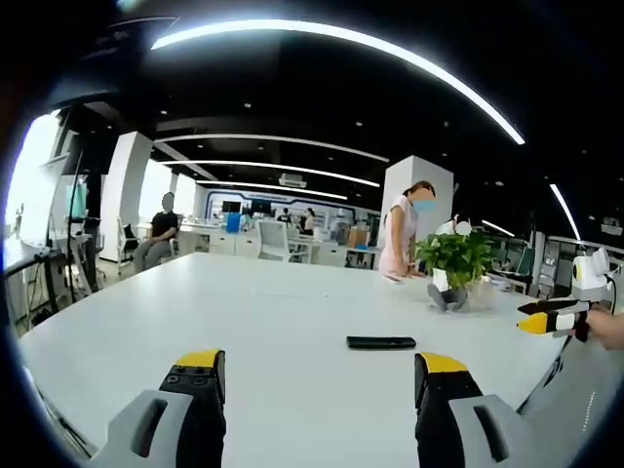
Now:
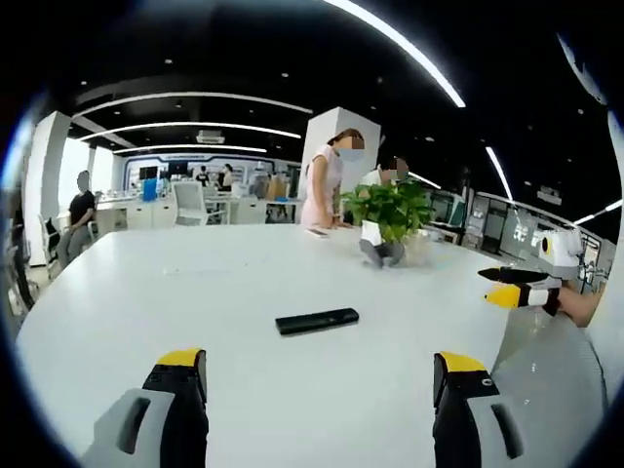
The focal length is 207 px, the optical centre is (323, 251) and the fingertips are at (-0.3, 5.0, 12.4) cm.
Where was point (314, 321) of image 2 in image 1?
[378, 342]
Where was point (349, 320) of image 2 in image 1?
[407, 346]
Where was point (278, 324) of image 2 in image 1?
[348, 340]
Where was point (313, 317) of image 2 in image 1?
[377, 339]
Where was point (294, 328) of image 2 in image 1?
[361, 344]
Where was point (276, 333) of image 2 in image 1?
[344, 349]
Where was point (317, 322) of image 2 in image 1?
[380, 343]
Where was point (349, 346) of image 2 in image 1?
[403, 364]
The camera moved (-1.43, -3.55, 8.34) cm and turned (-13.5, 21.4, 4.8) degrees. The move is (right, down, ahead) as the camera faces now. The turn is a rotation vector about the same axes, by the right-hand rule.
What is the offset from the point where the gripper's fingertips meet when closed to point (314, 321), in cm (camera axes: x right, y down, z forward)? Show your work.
Same point in image 1: (378, 342)
Lens distortion: too large to triangulate
Estimated depth ≈ 34.0 cm
Right of the camera ≈ -1.5 cm
Down from the camera ≈ 12.1 cm
Offset = (right, down, depth) - fingertips = (-1.5, 12.1, 34.0) - (-0.3, 5.0, 12.4) = (-1.2, 7.1, 21.6) cm
Between the fingers? no
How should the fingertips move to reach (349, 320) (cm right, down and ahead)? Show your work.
Same point in image 1: (407, 346)
Lens distortion: too large to triangulate
Estimated depth ≈ 36.4 cm
Right of the camera ≈ 4.9 cm
Down from the camera ≈ 12.7 cm
Offset = (right, down, depth) - fingertips = (4.9, 12.7, 36.4) - (-0.3, 5.0, 12.4) = (5.2, 7.7, 24.0) cm
Between the fingers? no
